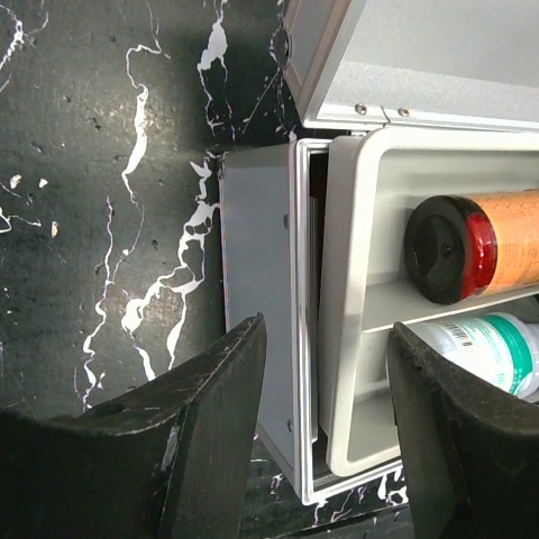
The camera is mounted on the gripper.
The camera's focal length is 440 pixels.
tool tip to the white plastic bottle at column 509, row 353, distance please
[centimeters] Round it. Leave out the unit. 10
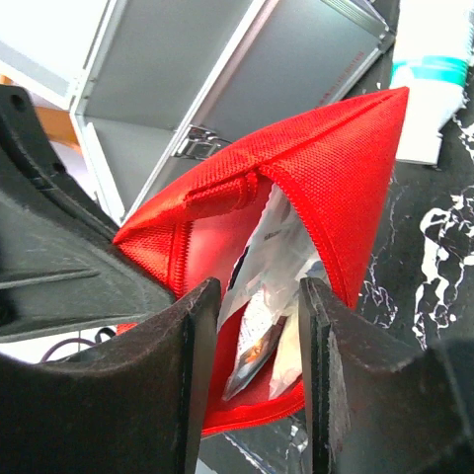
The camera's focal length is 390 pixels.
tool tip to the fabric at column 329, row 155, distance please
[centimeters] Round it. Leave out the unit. 5
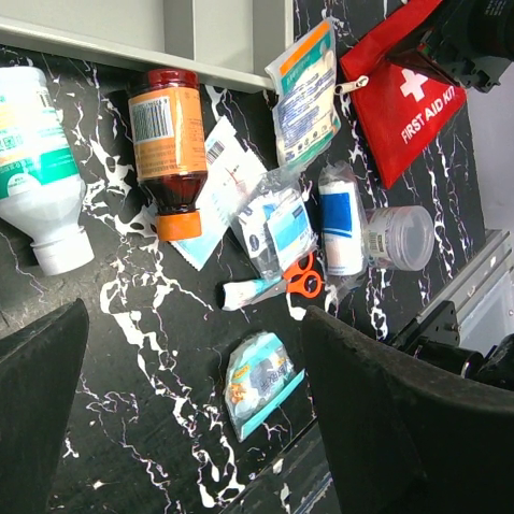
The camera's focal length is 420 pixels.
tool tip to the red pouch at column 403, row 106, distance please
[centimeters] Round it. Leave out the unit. 38
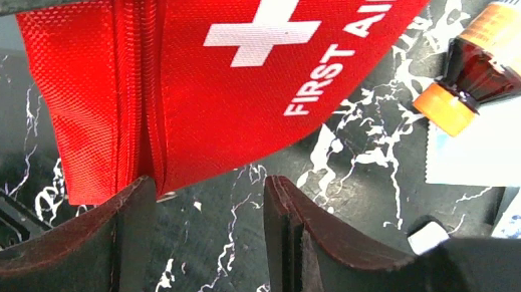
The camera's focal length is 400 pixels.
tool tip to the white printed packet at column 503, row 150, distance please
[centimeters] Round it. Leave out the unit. 17
